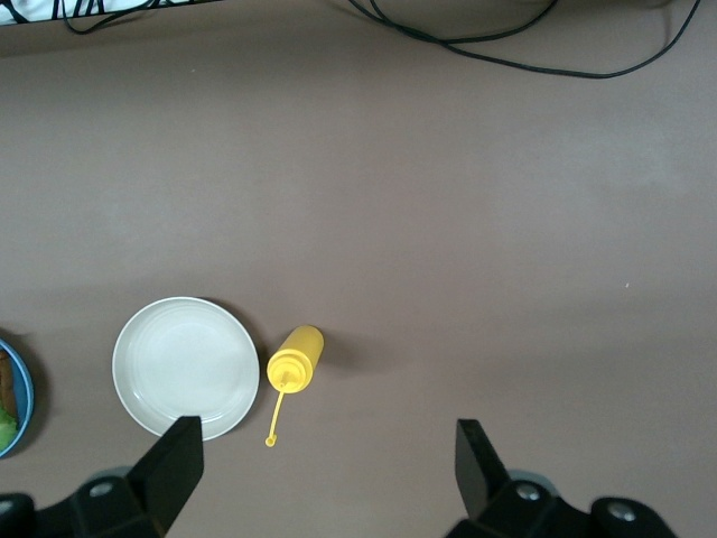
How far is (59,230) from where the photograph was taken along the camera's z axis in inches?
23.28

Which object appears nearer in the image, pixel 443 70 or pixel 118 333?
pixel 443 70

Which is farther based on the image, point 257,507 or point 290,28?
point 257,507

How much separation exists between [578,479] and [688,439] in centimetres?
15.8

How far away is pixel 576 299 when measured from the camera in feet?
1.907

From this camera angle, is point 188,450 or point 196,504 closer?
point 188,450

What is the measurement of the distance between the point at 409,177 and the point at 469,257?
133 mm

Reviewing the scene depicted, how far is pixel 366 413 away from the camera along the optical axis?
0.600 m

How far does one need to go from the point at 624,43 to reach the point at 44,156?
30.85 inches

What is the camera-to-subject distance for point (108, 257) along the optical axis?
593 mm

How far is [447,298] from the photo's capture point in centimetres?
58.5

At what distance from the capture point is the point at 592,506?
0.099 metres

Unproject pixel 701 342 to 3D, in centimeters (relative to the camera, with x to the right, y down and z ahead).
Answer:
(46.1, 9.7, 58.1)

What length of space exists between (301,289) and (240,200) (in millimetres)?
146

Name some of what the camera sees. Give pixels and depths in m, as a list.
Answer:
- yellow squeeze bottle [295, 362]: 0.444 m
- beige plate [184, 364]: 0.596 m

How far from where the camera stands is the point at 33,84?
57.5 cm

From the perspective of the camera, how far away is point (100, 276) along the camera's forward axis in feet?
1.953

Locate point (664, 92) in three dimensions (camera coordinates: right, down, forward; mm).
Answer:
(395, -232, 558)
